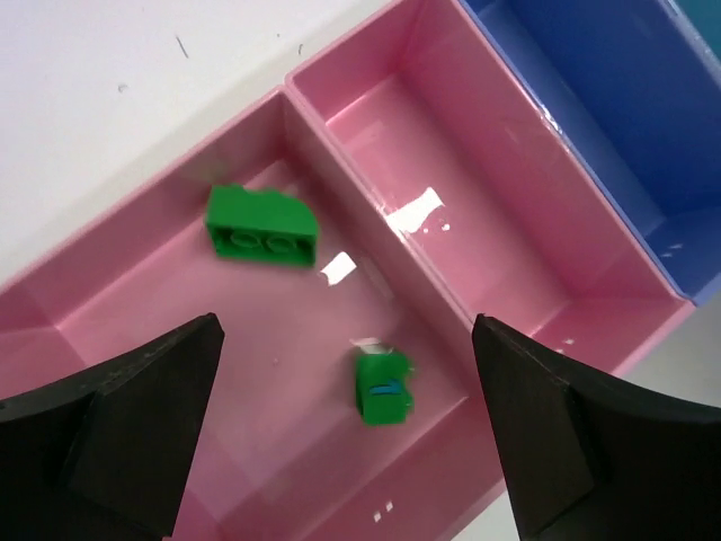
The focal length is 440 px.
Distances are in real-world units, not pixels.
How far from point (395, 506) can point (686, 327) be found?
0.194 m

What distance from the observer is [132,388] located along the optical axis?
0.094m

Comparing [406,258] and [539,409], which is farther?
[406,258]

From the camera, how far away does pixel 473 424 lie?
0.203 m

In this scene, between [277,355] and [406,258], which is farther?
[277,355]

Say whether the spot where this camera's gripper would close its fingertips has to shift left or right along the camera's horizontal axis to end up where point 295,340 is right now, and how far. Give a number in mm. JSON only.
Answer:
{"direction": "left", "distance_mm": 28}

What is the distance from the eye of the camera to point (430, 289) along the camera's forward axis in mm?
168

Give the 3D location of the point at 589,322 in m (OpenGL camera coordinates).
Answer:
(0.107, -0.025, -0.209)

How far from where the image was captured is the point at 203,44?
22.7 cm

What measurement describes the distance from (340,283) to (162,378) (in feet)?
0.407

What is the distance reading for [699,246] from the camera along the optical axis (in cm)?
20.0

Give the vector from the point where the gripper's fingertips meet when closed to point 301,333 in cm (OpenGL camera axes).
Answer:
(-2.5, -1.3, -7.3)

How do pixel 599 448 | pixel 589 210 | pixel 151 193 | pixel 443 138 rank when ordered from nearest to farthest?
pixel 599 448 < pixel 151 193 < pixel 589 210 < pixel 443 138

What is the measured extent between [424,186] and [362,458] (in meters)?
0.144

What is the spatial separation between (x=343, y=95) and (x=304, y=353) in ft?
0.422

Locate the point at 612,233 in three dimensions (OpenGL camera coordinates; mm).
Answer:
(101, 15, -179)

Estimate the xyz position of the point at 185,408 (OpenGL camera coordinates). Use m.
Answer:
(-0.050, -0.038, -0.122)

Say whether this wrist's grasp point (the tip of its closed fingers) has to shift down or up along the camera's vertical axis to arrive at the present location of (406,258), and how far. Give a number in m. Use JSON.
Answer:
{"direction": "up", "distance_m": 0.023}

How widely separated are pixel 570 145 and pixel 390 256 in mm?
83

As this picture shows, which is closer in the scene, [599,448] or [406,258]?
[599,448]

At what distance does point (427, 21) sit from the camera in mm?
185

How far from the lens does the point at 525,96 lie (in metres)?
0.170

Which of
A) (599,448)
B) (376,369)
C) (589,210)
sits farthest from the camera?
(376,369)

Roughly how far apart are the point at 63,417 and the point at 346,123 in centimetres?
19.2

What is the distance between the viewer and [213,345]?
146 millimetres

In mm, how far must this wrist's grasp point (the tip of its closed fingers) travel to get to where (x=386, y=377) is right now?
69

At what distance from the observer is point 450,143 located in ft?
0.769
